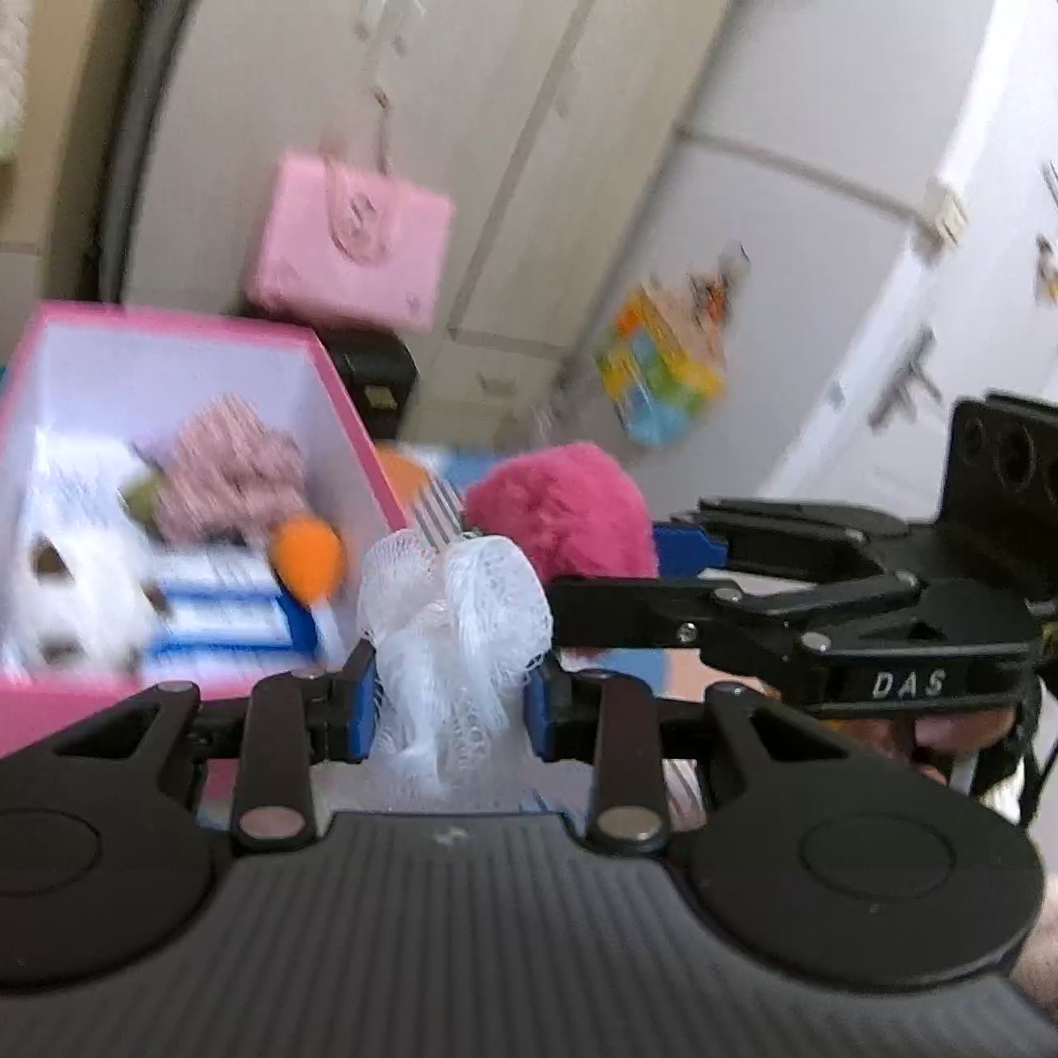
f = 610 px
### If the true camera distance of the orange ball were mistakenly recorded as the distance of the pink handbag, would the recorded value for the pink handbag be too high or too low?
too low

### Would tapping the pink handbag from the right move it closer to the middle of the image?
no

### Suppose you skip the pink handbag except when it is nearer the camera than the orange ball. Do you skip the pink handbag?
yes

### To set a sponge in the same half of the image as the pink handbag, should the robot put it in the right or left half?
left

